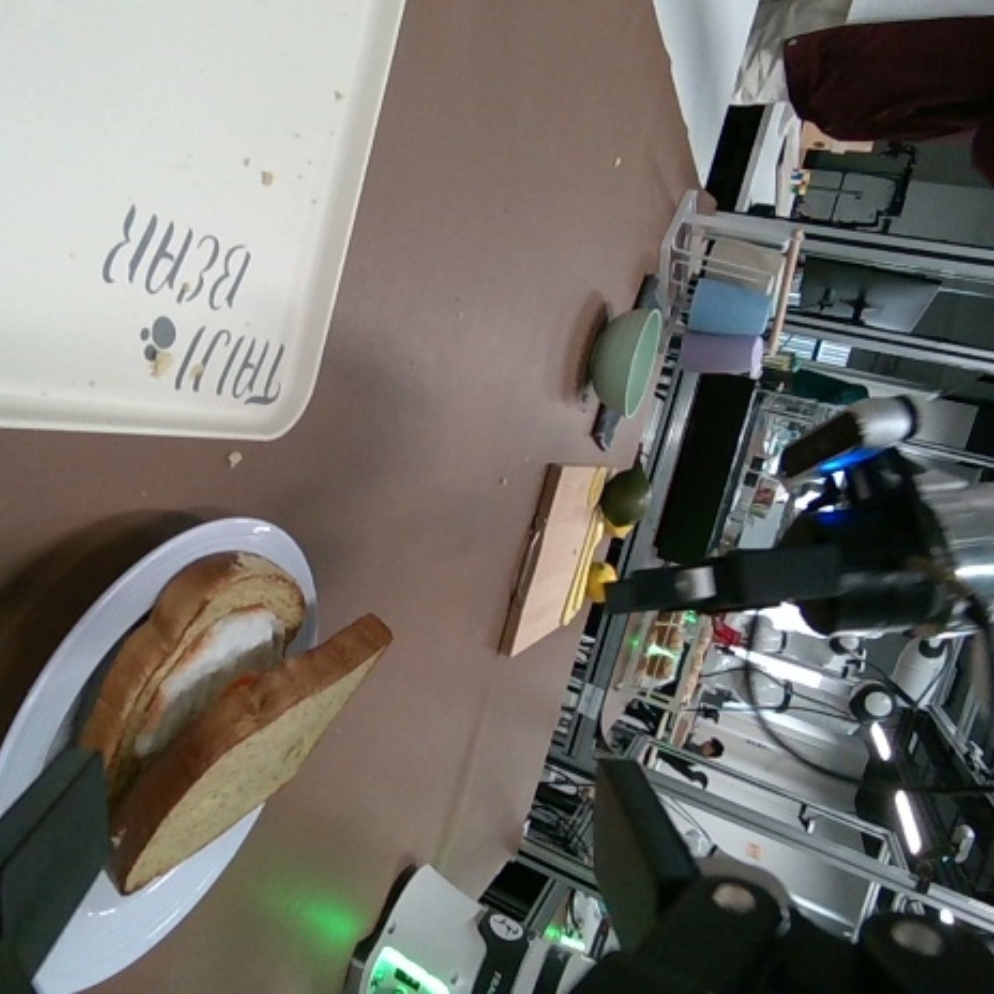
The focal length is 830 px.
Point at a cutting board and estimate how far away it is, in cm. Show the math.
Pixel: (566, 510)
Opposite edges: (525, 648), (579, 467)
Size in the image = √((579 - 525)² + (648 - 467)²) = 189 px
True size ≈ 23.5 cm
Distance from the camera = focal length · true size / size in the image = 830 · 23.5 / 189 = 103.2 cm
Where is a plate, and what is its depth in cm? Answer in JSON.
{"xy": [114, 928], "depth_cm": 37.4}
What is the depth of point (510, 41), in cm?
55.3
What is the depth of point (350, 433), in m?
0.51
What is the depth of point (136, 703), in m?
0.33
